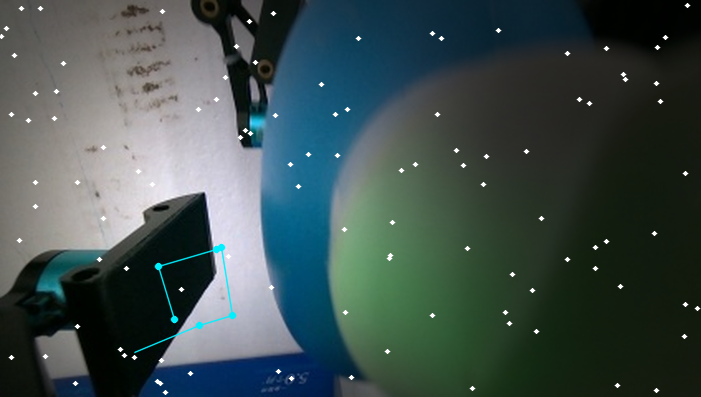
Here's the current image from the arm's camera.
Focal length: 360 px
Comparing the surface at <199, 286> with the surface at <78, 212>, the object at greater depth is the surface at <78, 212>.
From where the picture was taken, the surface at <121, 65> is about 23 cm away.
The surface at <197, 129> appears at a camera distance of 24 cm.
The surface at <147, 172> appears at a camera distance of 25 cm.
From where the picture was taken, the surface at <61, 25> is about 22 cm away.
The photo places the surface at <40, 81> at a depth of 23 cm.
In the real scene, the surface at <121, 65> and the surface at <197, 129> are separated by 6 cm, point to point.
